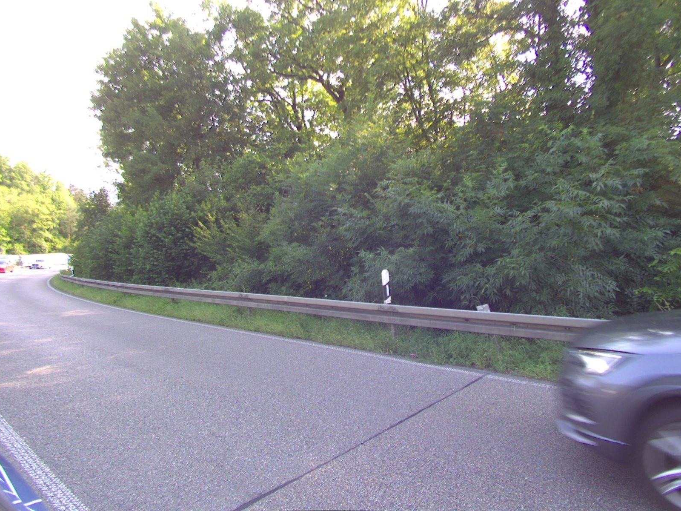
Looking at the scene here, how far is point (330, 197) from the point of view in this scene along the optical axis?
36.4 feet

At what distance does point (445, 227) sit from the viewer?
8.11 metres

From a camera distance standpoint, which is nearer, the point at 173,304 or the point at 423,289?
the point at 423,289

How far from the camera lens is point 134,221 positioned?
69.5ft

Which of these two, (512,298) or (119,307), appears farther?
(119,307)

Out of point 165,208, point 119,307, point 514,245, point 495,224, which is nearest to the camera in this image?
point 514,245

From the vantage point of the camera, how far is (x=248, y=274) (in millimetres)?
12595

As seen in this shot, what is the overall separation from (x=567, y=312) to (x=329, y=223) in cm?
620

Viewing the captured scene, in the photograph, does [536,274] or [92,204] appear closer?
[536,274]

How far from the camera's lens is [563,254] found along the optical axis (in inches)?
307

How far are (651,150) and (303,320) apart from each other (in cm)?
705

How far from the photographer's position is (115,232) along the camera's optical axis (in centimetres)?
2067

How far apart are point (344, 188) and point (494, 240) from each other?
472 cm

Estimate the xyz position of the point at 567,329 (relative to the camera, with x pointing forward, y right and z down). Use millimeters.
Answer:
(5380, 2853, 907)

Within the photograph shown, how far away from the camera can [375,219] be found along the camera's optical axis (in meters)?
10.0

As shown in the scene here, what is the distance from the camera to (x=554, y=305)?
660cm

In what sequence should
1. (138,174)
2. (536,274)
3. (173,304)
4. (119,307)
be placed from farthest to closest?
(138,174), (119,307), (173,304), (536,274)

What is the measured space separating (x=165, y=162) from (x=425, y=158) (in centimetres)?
2121

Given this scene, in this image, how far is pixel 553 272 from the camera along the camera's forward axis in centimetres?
730

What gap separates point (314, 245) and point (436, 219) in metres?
4.64

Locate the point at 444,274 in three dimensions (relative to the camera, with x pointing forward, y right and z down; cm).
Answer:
(786, 192, 34)

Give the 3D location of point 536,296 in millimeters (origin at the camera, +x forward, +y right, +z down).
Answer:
(6570, 3018, 610)

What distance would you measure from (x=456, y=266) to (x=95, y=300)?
589 inches
